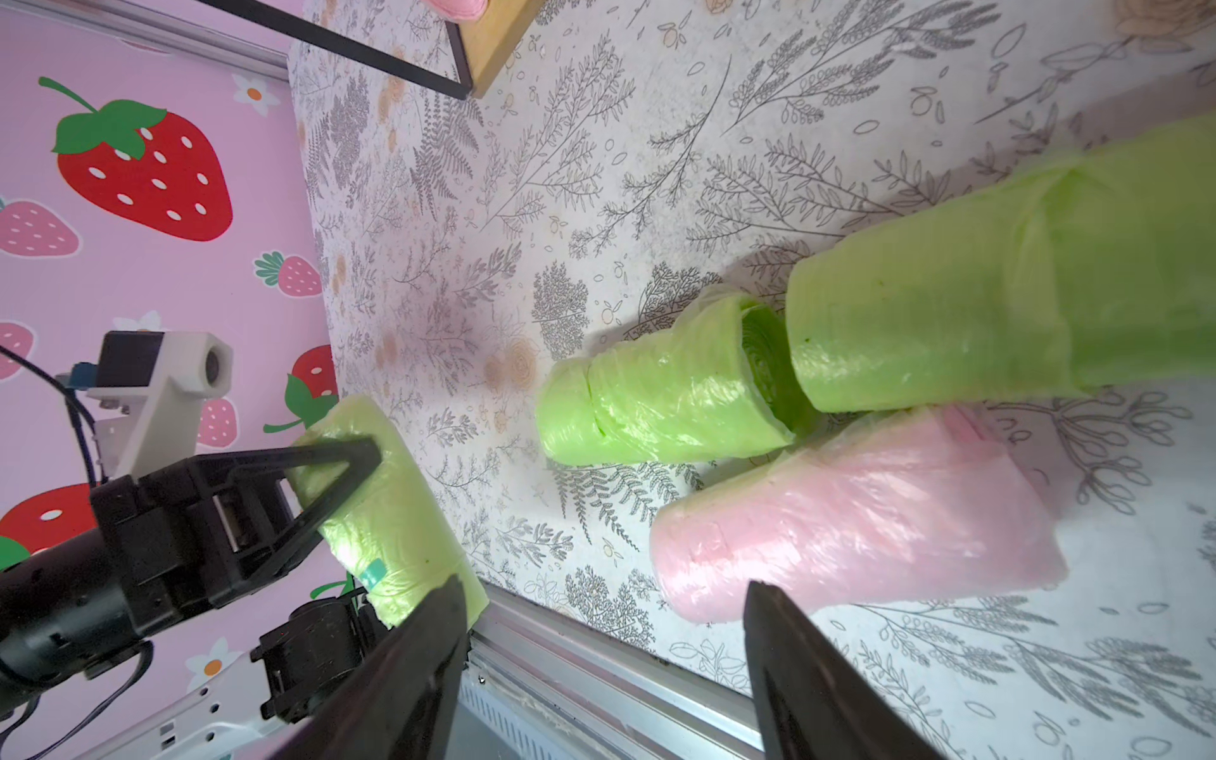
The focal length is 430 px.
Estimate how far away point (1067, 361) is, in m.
0.099
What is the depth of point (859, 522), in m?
0.134
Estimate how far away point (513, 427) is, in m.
0.345
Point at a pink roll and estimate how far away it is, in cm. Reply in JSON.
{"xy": [856, 514], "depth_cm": 13.4}
